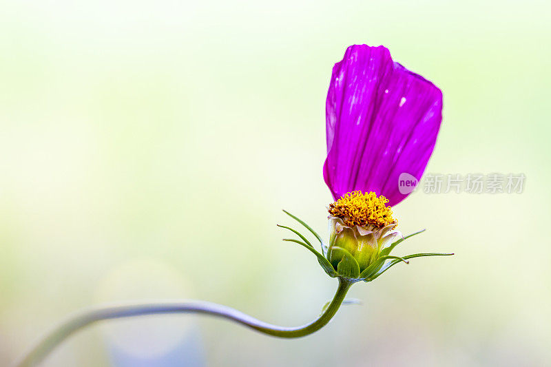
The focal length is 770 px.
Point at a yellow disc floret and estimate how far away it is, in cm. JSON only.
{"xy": [363, 210], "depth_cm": 12.5}
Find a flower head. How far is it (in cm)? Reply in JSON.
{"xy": [372, 158], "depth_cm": 12.8}
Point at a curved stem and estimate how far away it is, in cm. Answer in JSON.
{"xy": [177, 308], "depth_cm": 11.3}
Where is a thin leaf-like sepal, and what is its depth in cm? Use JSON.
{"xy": [397, 261], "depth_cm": 11.9}
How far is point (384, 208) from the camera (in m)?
0.127
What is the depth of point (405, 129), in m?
0.127
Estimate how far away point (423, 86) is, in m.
0.124
